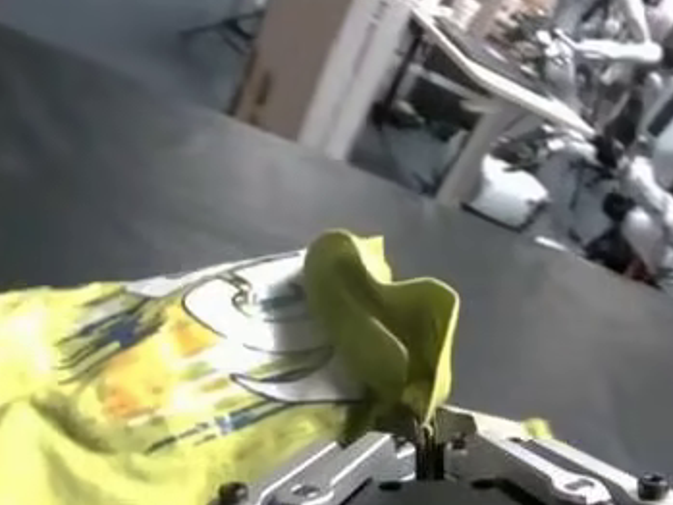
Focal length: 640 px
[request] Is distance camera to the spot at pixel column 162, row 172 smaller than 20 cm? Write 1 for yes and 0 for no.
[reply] 0
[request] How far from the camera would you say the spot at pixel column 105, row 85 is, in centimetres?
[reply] 53.1 cm, roughly.
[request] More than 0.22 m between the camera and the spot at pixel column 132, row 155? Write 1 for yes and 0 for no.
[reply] 1
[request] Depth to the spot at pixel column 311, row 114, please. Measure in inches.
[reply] It's 48.3 in away.
